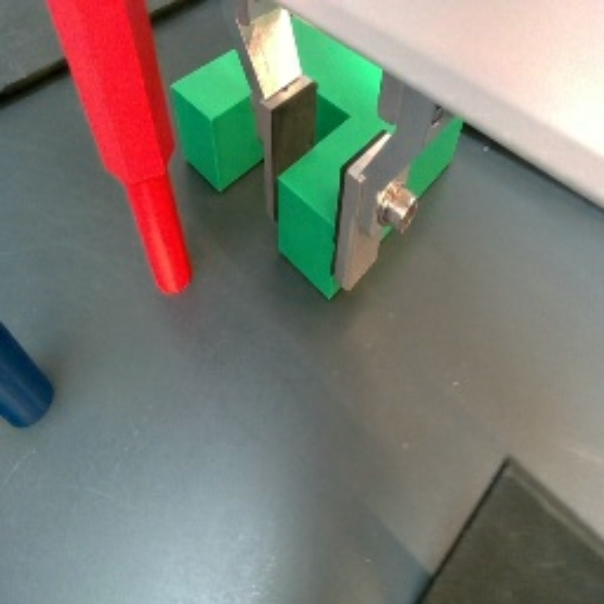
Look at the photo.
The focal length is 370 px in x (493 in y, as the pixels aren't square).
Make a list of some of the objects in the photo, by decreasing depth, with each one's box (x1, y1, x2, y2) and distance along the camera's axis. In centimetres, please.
red plastic peg: [47, 0, 191, 293]; 9.0 cm
black flat panel: [422, 462, 604, 604]; 8.3 cm

